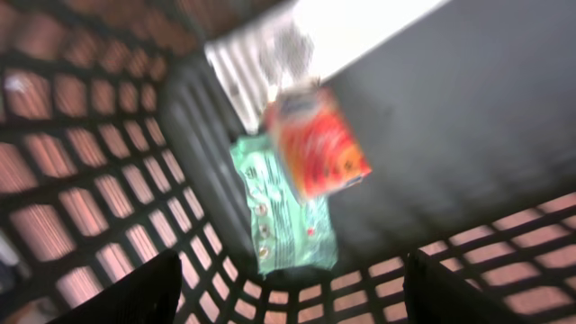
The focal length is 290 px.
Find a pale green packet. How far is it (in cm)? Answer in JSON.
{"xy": [292, 233], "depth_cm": 24.8}
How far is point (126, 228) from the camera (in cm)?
17.5
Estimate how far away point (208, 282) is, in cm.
22.6
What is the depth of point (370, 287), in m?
0.233
